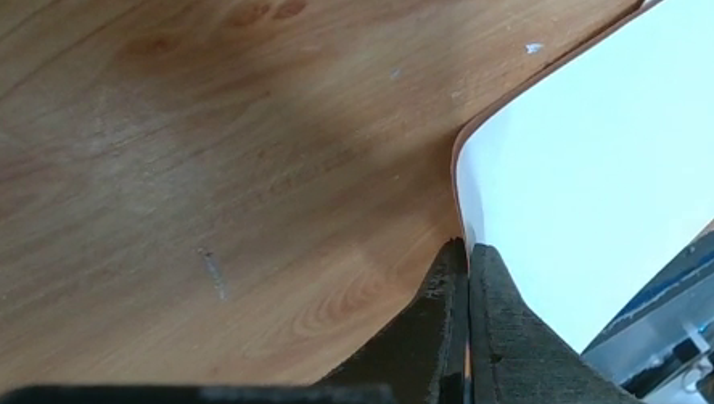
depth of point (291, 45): 9.3 centimeters.
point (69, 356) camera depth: 13.4 centimeters.
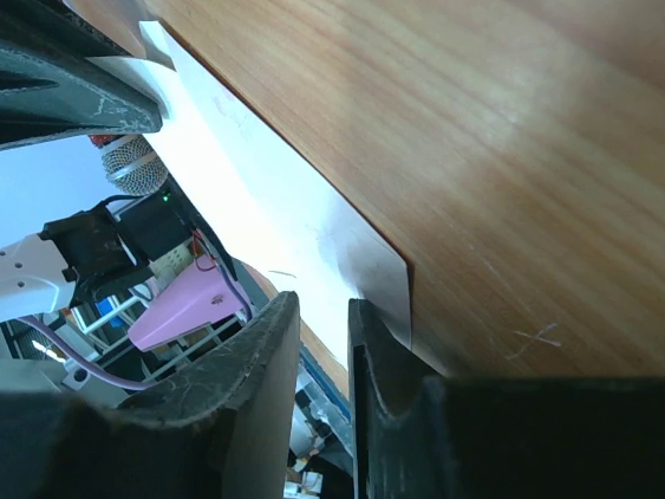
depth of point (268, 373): 9.8 centimeters.
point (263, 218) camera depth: 18.8 centimeters.
